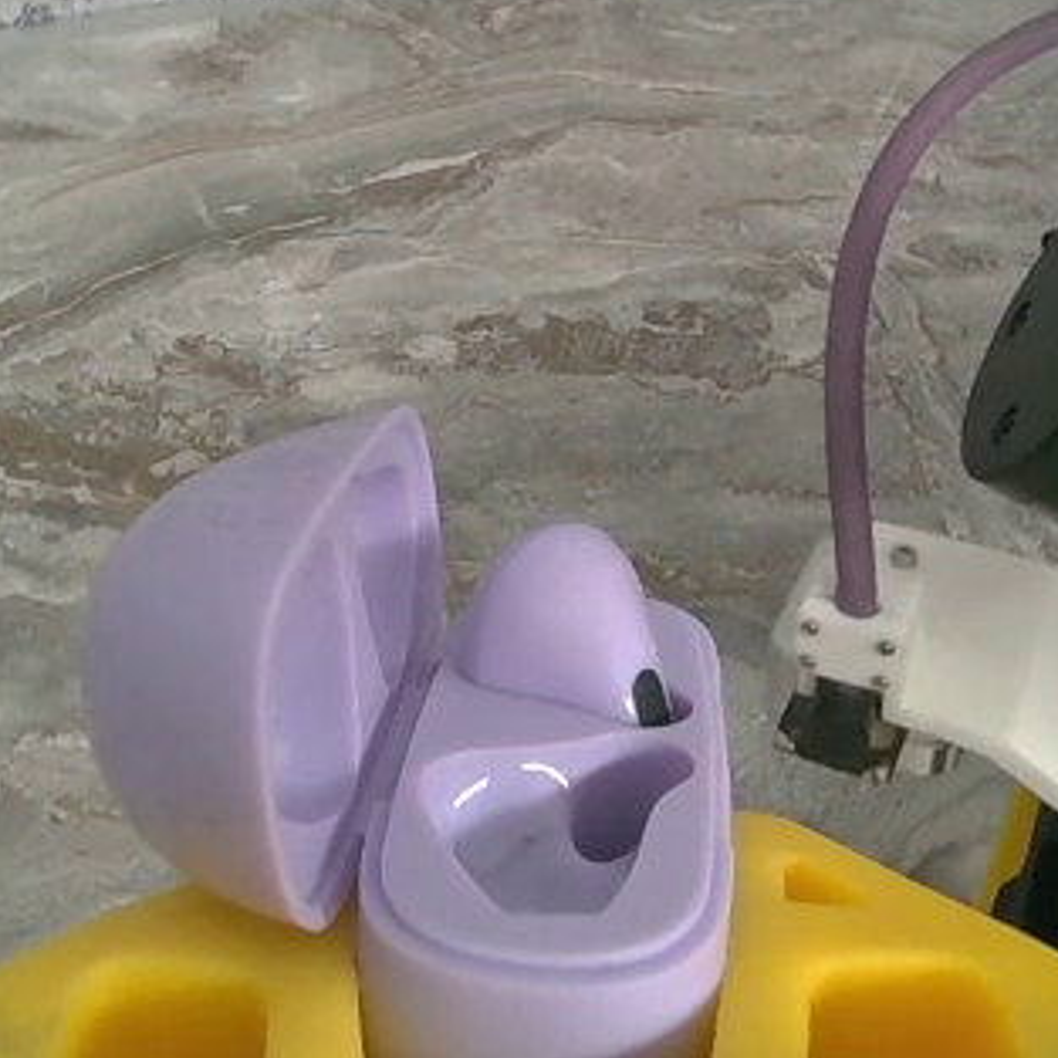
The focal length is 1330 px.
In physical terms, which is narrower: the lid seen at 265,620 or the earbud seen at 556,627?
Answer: earbud
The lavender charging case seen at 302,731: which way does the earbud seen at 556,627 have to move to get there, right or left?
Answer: left
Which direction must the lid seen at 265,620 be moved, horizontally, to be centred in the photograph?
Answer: right
